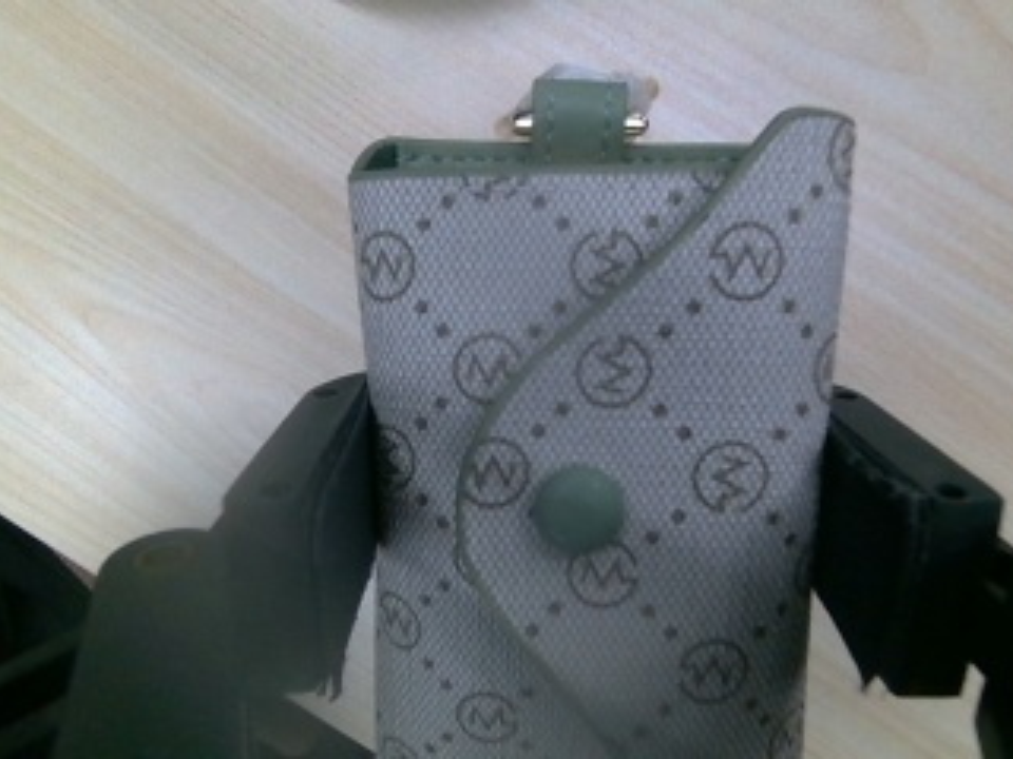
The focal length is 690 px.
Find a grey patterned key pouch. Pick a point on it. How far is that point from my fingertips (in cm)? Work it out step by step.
Where the fingertips would meet: at (569, 419), depth ≈ 11.2 cm
Grey patterned key pouch: at (603, 273), depth ≈ 6.9 cm
Ahead = object depth − fingertip depth = 6.9 − 11.2 = -4.3 cm
Right of the fingertips ≈ 0.0 cm
Down from the fingertips ≈ -1.7 cm
Straight-line distance = √(ahead² + right² + down²) = √((-4.3)² + 0.0² + (-1.7)²) = 4.6 cm
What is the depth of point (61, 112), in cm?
17.5
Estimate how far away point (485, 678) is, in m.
0.080
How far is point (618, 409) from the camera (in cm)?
6.9
